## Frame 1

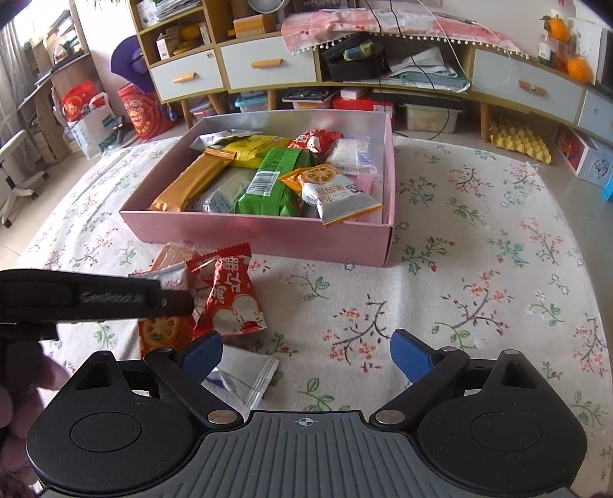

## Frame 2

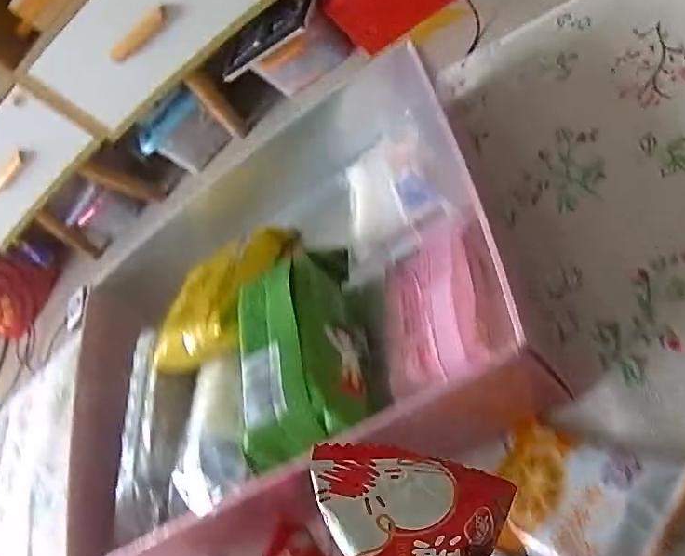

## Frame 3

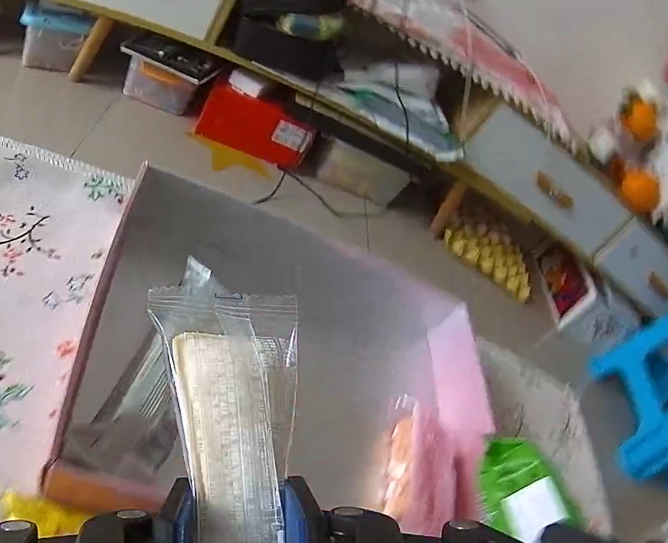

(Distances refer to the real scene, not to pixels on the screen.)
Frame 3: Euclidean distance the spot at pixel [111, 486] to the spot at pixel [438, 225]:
112.2 cm
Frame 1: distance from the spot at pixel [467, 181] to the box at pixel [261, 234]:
22.5 cm
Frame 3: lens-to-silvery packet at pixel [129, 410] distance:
20.1 cm
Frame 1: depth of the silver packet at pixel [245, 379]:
16.3 cm
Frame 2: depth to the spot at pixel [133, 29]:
99.7 cm
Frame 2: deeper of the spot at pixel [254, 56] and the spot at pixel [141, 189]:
the spot at pixel [141, 189]
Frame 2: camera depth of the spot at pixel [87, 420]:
35.9 cm
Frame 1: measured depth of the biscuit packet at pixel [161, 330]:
17.5 cm
